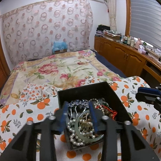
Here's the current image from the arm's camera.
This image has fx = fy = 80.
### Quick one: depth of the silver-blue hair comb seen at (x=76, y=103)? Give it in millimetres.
About 182mm.

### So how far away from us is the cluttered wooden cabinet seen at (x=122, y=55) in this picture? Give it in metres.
About 1.264m.

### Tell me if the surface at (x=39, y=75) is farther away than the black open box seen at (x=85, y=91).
Yes.

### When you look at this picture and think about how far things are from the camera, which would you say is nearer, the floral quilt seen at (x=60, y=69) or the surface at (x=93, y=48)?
The floral quilt seen at (x=60, y=69).

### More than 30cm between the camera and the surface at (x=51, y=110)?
No.

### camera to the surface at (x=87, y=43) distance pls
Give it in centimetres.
About 192.0cm.

